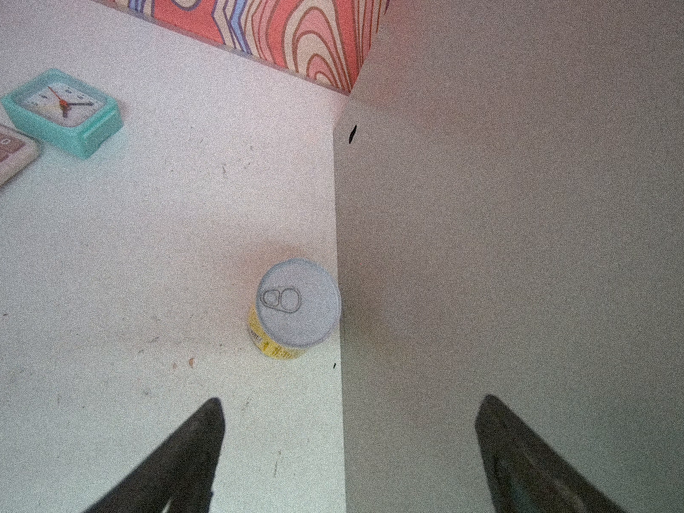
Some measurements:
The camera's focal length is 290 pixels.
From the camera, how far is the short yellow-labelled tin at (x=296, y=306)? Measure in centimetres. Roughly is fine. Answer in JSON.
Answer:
{"result_cm": 24}
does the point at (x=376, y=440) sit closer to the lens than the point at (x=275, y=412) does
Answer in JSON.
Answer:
{"result": true}
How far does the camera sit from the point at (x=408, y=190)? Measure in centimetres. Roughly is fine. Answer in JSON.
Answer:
{"result_cm": 22}
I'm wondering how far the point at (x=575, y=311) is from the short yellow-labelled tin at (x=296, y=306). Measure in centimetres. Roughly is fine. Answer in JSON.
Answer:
{"result_cm": 19}
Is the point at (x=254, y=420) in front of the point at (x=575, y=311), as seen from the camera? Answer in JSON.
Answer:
{"result": false}
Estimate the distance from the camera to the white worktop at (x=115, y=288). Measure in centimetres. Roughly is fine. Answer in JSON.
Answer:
{"result_cm": 25}
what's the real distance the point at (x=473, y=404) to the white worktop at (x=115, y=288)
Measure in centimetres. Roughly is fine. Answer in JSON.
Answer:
{"result_cm": 29}
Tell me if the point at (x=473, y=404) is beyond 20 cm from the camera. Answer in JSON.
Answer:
{"result": false}
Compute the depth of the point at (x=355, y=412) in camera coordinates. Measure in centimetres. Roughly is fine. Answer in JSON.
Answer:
{"result_cm": 26}
